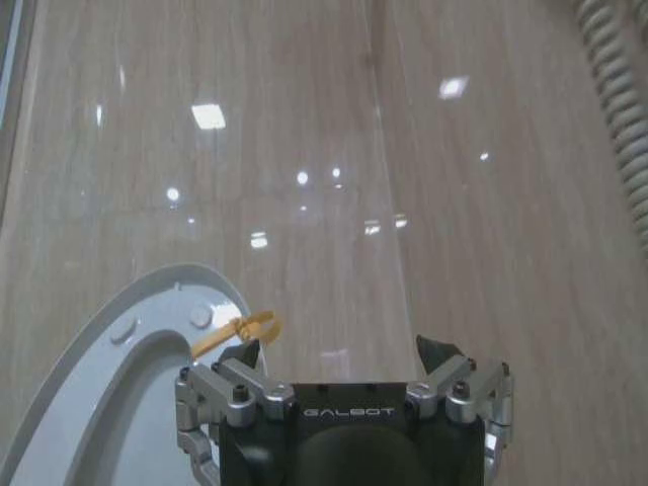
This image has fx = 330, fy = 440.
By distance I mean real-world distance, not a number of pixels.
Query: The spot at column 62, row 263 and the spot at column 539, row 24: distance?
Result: Looks like 0.975 m.
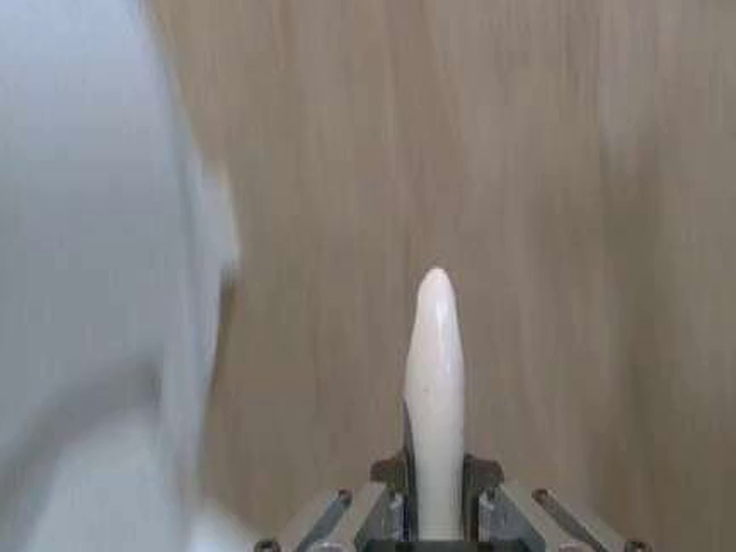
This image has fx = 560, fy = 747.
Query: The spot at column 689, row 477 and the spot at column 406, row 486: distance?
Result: Looks like 0.338 m.
